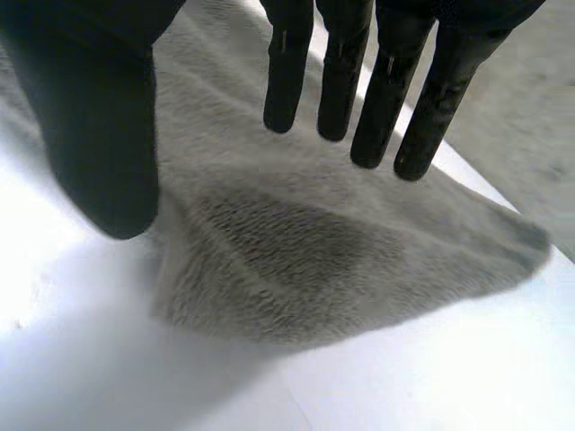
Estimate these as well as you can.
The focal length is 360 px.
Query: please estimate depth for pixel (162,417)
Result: Approx. 21.4 cm
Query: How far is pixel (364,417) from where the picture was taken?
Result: Approx. 25.7 cm
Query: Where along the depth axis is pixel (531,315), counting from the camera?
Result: Approx. 38.5 cm
